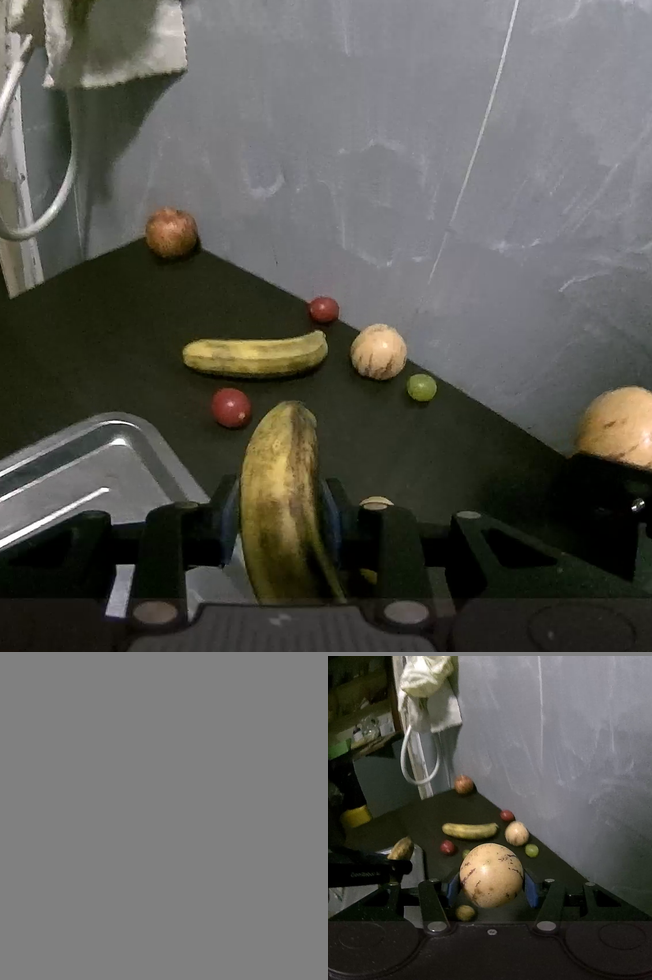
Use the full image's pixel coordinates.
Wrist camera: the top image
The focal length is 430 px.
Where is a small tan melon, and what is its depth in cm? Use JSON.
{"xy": [379, 351], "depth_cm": 37.4}
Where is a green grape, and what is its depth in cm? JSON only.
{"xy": [421, 387], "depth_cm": 37.8}
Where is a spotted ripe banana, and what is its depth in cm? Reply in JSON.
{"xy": [281, 492], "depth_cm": 14.5}
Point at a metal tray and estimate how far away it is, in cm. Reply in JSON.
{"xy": [45, 492], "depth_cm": 26.8}
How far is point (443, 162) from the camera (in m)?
0.304
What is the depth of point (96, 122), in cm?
51.1
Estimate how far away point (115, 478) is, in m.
0.287
